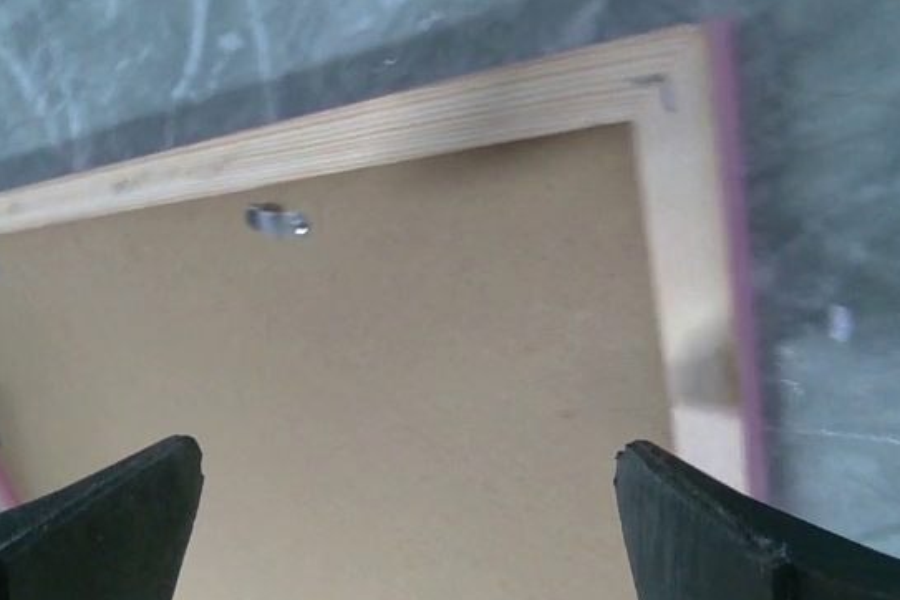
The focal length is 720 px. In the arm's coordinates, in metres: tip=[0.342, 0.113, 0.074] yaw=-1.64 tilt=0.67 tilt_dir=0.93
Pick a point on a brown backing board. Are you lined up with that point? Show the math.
Brown backing board: pixel (400, 362)
Where the gripper would land, going straight down: (543, 334)
Error right in the image ~ -0.047 m
Error up in the image ~ -0.023 m
Image right, in the arm's axes = (cos(yaw), sin(yaw)) = (cos(-1.64), sin(-1.64)) = (-0.069, -0.998)
Image up, in the arm's axes = (-sin(yaw), cos(yaw)) = (0.998, -0.069)
Move = error right * image right + error up * image up = -0.047 * (-0.069, -0.998) + (-0.023) * (0.998, -0.069) = (-0.020, 0.048) m
Target = tip + move = (0.342, 0.113) + (-0.020, 0.048) = (0.322, 0.161) m
Distance to move = sqrt((-0.020)**2 + 0.048**2) = 0.052 m
Lined up (within 0.02 m)? 0.052 >= 0.02, so no
